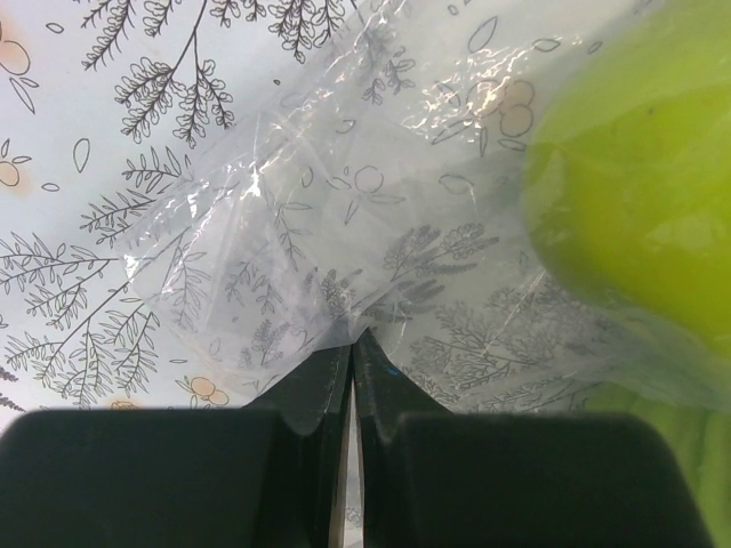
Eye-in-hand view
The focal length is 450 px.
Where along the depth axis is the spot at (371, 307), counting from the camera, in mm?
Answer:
145 mm
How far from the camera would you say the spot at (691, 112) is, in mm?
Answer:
68 mm
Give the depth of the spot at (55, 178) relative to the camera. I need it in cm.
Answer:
14.1 cm
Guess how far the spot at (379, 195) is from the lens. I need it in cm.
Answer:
12.7 cm
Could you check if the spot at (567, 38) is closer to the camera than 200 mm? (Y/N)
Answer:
Y
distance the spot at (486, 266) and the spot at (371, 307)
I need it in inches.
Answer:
1.5 in
